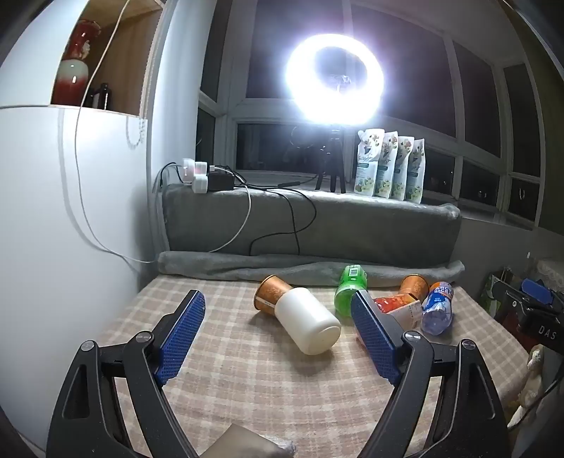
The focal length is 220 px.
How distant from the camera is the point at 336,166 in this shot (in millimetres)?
543

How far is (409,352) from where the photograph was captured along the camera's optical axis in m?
0.063

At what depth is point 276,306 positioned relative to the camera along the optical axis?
1.121 feet

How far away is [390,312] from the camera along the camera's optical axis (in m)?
0.274

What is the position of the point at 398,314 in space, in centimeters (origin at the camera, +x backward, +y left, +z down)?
(-27.4, -18.2, 12.1)

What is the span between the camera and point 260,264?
19.79 inches

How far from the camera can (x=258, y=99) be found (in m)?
1.072

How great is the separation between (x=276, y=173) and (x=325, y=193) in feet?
2.607

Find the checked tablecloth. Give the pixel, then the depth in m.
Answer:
(247, 381), 0.243 m

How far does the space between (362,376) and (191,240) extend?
1.587ft

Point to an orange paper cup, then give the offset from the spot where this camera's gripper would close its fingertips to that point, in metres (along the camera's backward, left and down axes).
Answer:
[270,293], offset (-0.228, 0.012, 0.066)

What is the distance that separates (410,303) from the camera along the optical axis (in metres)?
0.296

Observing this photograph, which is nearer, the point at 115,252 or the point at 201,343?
the point at 201,343

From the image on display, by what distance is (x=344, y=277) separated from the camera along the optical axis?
432 millimetres

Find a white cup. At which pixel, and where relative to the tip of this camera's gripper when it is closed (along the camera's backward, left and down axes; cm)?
(307,321), offset (-15.5, -4.2, 8.7)

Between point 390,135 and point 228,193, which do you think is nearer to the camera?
point 228,193

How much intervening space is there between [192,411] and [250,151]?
1276 mm

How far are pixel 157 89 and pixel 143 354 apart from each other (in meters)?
0.627

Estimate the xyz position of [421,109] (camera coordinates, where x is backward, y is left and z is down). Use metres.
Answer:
(-1.046, -0.968, -0.842)

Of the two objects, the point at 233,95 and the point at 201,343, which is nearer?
the point at 201,343
